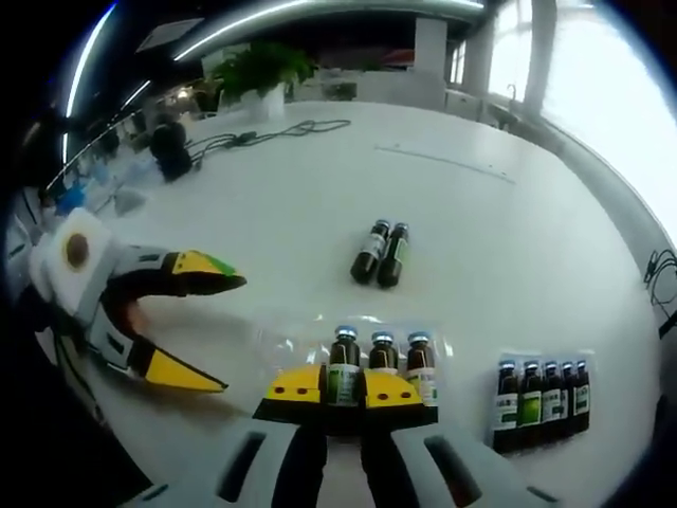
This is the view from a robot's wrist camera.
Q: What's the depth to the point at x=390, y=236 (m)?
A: roughly 0.205 m
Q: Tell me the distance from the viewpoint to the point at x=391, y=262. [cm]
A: roughly 17.9 cm
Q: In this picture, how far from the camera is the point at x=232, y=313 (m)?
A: roughly 0.163 m
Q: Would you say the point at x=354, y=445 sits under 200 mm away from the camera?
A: yes
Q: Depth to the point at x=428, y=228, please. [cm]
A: roughly 23.0 cm
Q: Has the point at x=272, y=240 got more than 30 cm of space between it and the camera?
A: no
